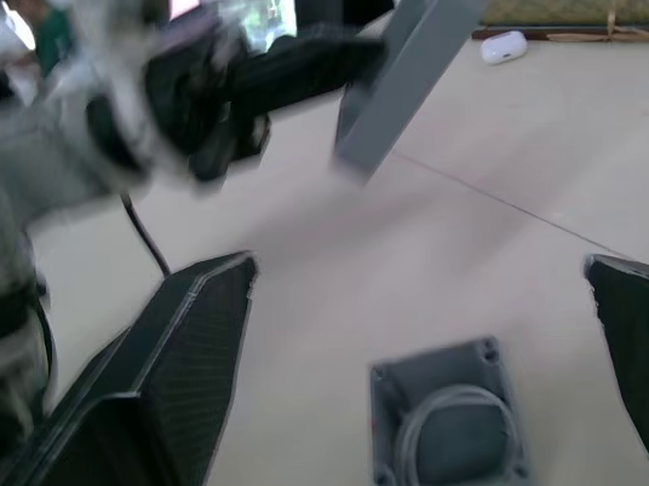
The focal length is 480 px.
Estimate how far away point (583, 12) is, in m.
0.563
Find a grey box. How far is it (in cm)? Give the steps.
Pixel: (457, 447)
Edges: (371, 457), (521, 423)
Span in the image = sqrt((521 - 371)**2 + (457 - 423)**2) = 154 px
Physical span ~ 6.8 cm
Depth = focal length * physical span / span in the image = 480 * 6.8 / 154 = 21.2 cm
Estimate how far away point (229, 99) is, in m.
0.224
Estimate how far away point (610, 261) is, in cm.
9.5
